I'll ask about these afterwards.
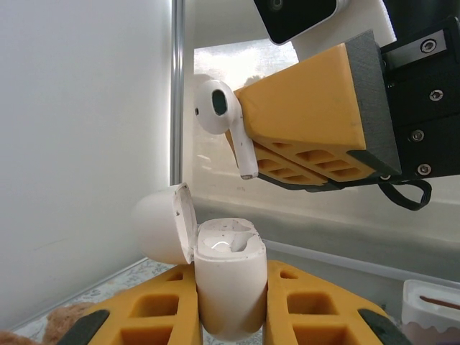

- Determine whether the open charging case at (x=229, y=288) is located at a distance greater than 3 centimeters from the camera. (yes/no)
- Yes
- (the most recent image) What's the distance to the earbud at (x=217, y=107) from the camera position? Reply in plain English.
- Its depth is about 7.9 centimeters.
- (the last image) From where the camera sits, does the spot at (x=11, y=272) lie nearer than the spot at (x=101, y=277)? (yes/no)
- Yes
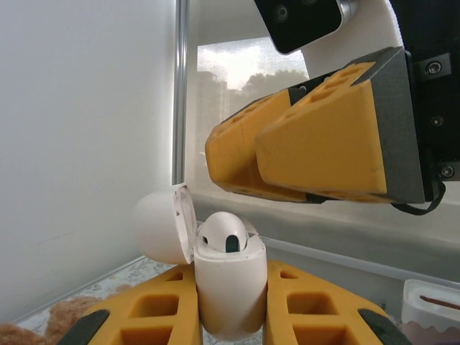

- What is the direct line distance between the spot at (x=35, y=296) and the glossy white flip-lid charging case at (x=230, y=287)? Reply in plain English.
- Best guess: 76.8 centimeters.
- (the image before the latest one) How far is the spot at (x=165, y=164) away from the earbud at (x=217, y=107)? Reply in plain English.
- Estimated: 90.8 centimeters.
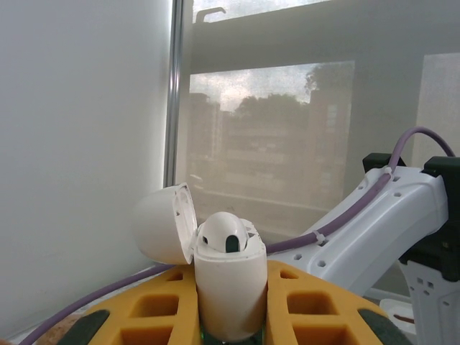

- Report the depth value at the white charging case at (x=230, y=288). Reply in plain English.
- About 7.0 centimeters from the camera.
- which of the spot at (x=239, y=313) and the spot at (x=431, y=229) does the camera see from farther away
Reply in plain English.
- The spot at (x=431, y=229) is farther.
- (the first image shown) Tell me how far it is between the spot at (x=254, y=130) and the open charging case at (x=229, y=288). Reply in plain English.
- About 4.6 centimeters, straight-line.
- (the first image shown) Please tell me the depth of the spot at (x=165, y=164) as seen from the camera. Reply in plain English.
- It's about 96.3 centimeters away.
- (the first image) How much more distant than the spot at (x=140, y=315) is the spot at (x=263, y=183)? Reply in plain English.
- Depth difference is 81.6 centimeters.
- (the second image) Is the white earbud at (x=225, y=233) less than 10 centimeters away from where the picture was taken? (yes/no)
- Yes
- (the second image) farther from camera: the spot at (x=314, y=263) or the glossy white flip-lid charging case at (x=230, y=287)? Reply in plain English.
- It's the spot at (x=314, y=263).
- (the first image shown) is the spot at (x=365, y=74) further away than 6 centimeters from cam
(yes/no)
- Yes
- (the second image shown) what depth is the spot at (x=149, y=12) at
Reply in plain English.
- About 81.8 centimeters from the camera.
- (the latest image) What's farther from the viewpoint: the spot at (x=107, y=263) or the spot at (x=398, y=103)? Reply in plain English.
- I think the spot at (x=107, y=263).
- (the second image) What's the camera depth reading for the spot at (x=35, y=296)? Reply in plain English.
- Roughly 64.4 centimeters.
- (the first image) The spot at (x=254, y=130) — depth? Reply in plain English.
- I'd estimate 8.8 centimeters.
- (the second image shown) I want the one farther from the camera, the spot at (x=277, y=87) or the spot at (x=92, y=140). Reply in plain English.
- Probably the spot at (x=277, y=87).
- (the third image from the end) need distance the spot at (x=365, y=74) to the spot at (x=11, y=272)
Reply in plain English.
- Roughly 74.9 centimeters in a straight line.
